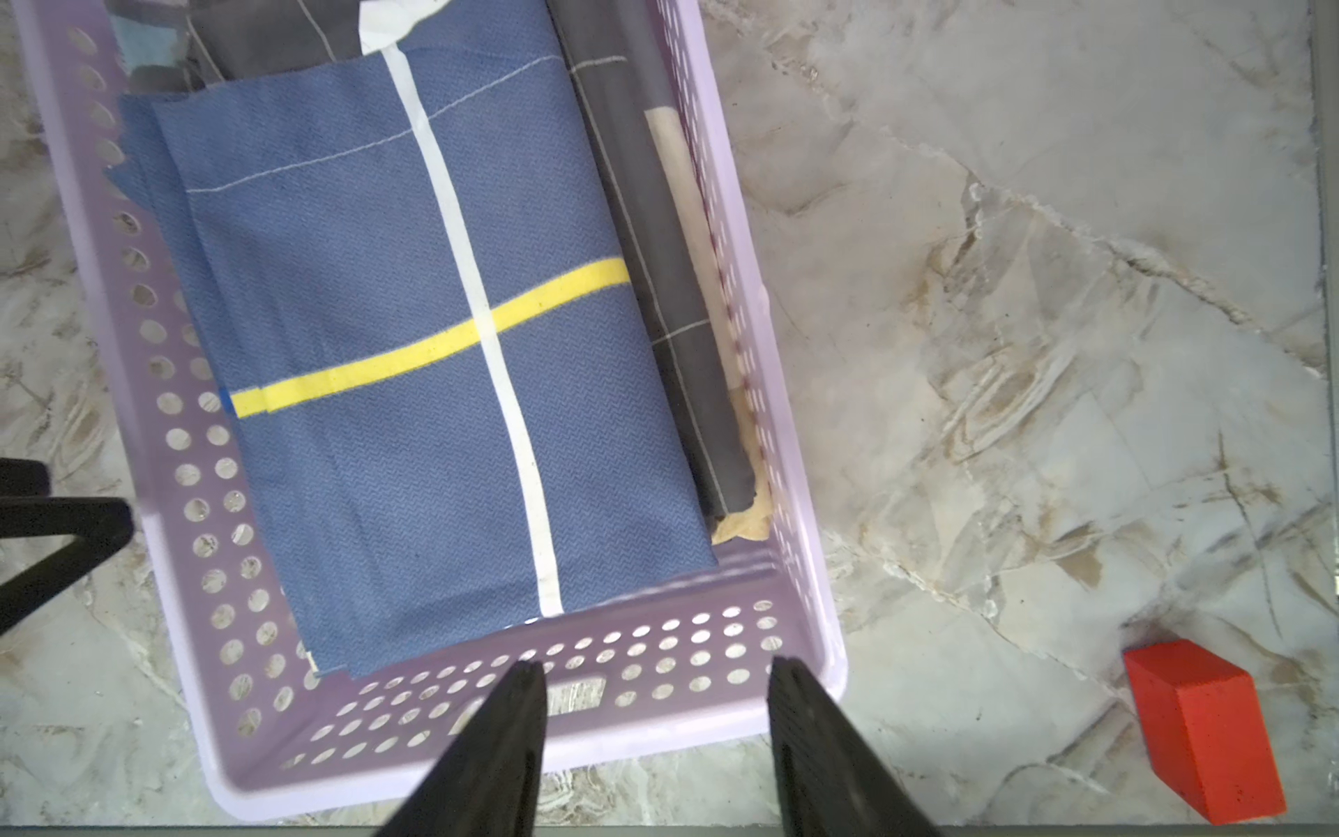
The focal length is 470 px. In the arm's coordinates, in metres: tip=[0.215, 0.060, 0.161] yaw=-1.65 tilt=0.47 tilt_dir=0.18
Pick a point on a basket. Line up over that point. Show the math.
Basket: pixel (657, 667)
Where the gripper would land: (689, 565)
Gap right in the picture ≈ -0.012 m
Gap up in the picture ≈ -0.039 m
Picture right, in the arm's axes = (cos(yaw), sin(yaw)) = (cos(-1.65), sin(-1.65)) = (-0.079, -0.997)
Picture up, in the arm's axes = (-sin(yaw), cos(yaw)) = (0.997, -0.079)
Move = gap right × picture right + gap up × picture up = -0.012 × (-0.079, -0.997) + (-0.039) × (0.997, -0.079) = (-0.038, 0.015) m
New position = tip + move = (0.215, 0.060) + (-0.038, 0.015) = (0.177, 0.075) m
Length of the move = √((-0.038)² + 0.015²) = 0.041 m
Already lined up (within 0.02 m)? 0.041 ≥ 0.02, so no
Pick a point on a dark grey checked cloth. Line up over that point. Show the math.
Dark grey checked cloth: pixel (602, 27)
Where the gripper would land: (689, 565)
Gap right in the picture ≈ -0.032 m
Gap up in the picture ≈ 0.178 m
Picture right, in the arm's axes = (cos(yaw), sin(yaw)) = (cos(-1.65), sin(-1.65)) = (-0.079, -0.997)
Picture up, in the arm's axes = (-sin(yaw), cos(yaw)) = (0.997, -0.079)
Move = gap right × picture right + gap up × picture up = -0.032 × (-0.079, -0.997) + 0.178 × (0.997, -0.079) = (0.180, 0.018) m
New position = tip + move = (0.215, 0.060) + (0.180, 0.018) = (0.395, 0.078) m
Length of the move = √(0.180² + 0.018²) = 0.181 m
Already lined up (within 0.02 m)? 0.181 ≥ 0.02, so no
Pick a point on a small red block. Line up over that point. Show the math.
Small red block: pixel (1197, 699)
Where the gripper would land: (689, 565)
Gap right in the picture ≈ 0.212 m
Gap up in the picture ≈ -0.059 m
Picture right, in the arm's axes = (cos(yaw), sin(yaw)) = (cos(-1.65), sin(-1.65)) = (-0.079, -0.997)
Picture up, in the arm's axes = (-sin(yaw), cos(yaw)) = (0.997, -0.079)
Move = gap right × picture right + gap up × picture up = 0.212 × (-0.079, -0.997) + (-0.059) × (0.997, -0.079) = (-0.076, -0.207) m
New position = tip + move = (0.215, 0.060) + (-0.076, -0.207) = (0.139, -0.147) m
Length of the move = √((-0.076)² + (-0.207)²) = 0.221 m
Already lined up (within 0.02 m)? 0.221 ≥ 0.02, so no
